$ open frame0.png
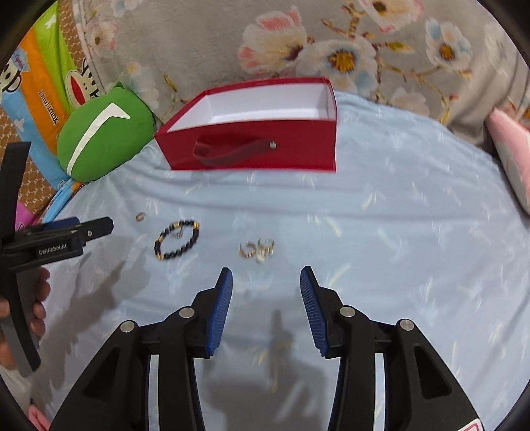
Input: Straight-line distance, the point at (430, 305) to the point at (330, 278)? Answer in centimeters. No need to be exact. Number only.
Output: 11
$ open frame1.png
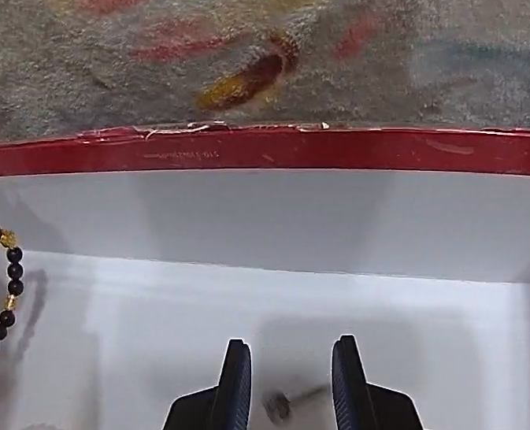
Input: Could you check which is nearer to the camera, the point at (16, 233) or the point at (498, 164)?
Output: point at (498, 164)
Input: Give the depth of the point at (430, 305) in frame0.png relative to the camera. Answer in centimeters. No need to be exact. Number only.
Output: 14
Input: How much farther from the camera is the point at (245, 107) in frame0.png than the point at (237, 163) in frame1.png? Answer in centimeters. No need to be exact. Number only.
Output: 31
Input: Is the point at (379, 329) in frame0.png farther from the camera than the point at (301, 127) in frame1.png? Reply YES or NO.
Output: NO
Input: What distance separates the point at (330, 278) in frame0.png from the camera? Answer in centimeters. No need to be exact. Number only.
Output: 19
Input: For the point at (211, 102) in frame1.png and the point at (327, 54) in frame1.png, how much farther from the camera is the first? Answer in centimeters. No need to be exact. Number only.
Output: 3
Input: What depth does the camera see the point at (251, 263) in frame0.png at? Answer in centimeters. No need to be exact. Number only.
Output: 21
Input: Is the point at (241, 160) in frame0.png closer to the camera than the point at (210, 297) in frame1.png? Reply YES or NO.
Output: NO
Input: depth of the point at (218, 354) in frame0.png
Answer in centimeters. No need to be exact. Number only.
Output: 15
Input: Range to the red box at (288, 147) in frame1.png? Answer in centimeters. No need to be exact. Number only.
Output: 16
